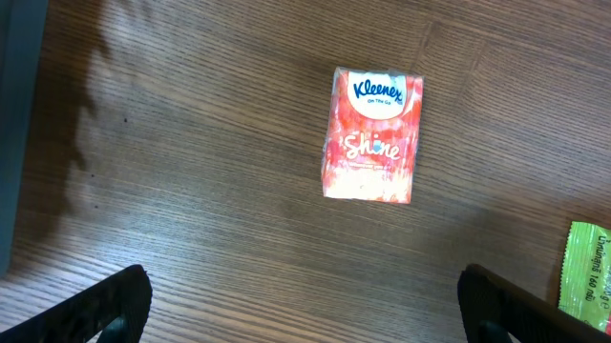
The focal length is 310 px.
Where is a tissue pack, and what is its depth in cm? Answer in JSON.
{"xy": [374, 134], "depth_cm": 17.4}
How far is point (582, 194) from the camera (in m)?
0.222
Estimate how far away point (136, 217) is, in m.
0.217
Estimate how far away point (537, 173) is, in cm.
21.7
